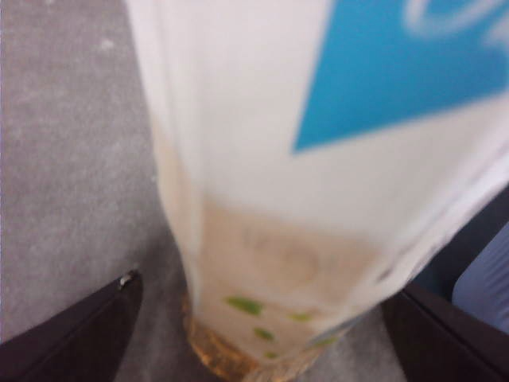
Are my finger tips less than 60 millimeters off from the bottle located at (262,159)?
Nope
